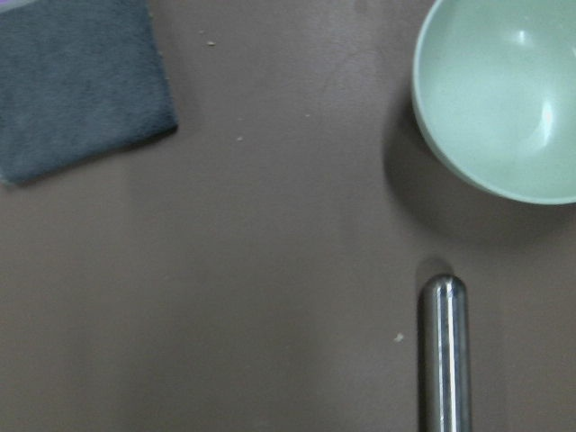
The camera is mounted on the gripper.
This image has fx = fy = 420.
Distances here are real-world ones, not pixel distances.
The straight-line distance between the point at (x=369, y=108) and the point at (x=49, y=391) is 276 mm.
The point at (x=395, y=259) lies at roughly 262 mm from the camera.
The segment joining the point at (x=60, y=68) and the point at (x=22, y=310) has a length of 159 mm.
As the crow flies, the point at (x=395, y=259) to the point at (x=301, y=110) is 113 mm.
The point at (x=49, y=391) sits 267 mm from the camera.
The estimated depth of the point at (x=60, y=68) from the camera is 270 mm.
